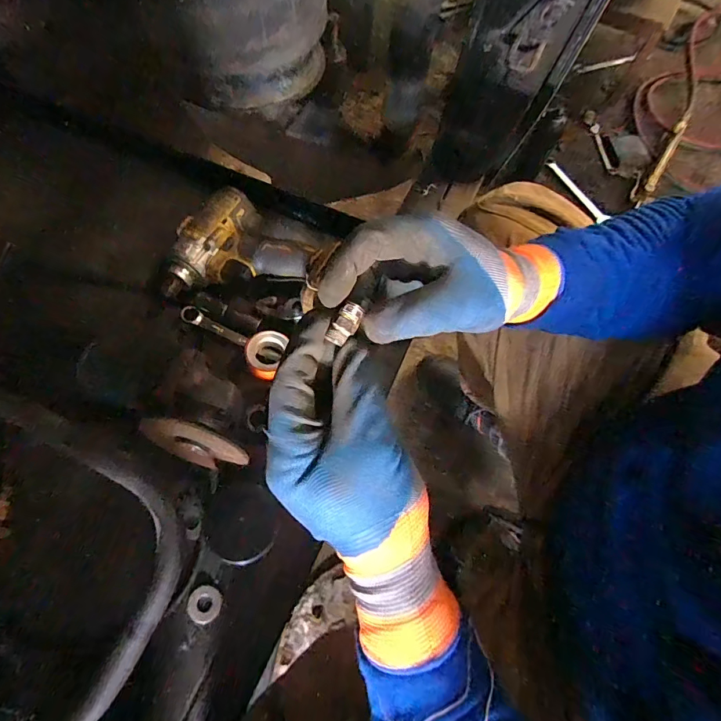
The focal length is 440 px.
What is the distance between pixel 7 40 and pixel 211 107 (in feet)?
0.695

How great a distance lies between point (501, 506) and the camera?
0.771 m

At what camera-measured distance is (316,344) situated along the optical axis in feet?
0.826

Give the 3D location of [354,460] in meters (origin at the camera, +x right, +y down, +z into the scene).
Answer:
(-0.004, 0.052, 0.238)

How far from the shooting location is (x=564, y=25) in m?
0.388

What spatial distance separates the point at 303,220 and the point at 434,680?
0.460 m

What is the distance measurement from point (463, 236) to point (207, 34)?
0.401 m

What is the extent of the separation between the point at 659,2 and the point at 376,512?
4.416ft

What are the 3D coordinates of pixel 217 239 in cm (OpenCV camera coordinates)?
(-15.1, -12.9, 44.4)

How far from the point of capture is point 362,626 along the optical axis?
252 millimetres

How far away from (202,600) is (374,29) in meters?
0.657

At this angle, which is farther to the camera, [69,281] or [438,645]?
[69,281]

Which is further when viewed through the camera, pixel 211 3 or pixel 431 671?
pixel 211 3

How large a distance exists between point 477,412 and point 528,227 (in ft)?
1.277

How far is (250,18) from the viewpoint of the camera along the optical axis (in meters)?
0.430

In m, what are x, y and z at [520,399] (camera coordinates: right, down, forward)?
(0.172, 0.040, 0.491)

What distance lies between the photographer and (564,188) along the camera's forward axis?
105.4 cm

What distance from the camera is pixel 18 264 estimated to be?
17.90 inches

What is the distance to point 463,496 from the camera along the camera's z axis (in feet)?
2.567

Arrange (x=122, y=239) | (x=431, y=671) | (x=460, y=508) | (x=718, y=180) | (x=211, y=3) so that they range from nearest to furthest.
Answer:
(x=431, y=671) < (x=211, y=3) < (x=122, y=239) < (x=460, y=508) < (x=718, y=180)

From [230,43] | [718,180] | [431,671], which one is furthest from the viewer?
[718,180]

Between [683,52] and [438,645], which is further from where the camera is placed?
[683,52]

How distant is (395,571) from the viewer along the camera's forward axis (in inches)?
9.51
